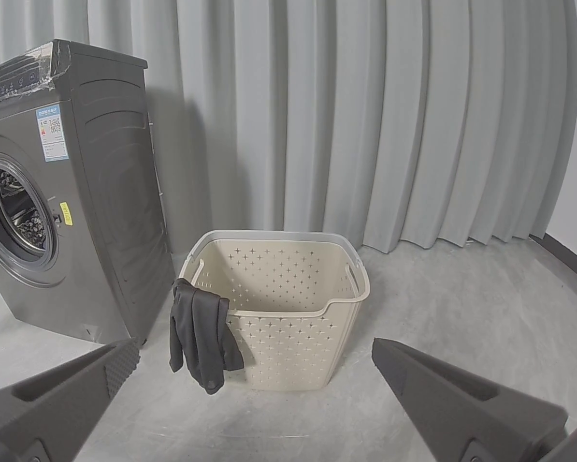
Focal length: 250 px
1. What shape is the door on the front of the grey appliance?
Round
2. The basket at (283, 302) to pixel (431, 103), how far? No need to be exact.
It comes to 103 cm.
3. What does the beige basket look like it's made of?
Plastic
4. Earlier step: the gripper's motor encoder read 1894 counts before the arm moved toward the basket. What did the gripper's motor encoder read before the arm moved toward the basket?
1894 counts
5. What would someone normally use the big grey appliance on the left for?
It is used for washing clothes.
6. Is it pixel (431, 103) or pixel (68, 291) that's farther from the camera?
Pixel (431, 103), by depth.
7. Is pixel (387, 114) further away from the camera than the basket at (283, 302)? (Y/N)
Y
8. how far behind pixel (320, 124), depth-wise, is pixel (264, 206)? No need to be exact.
My estimate is 15 cm.
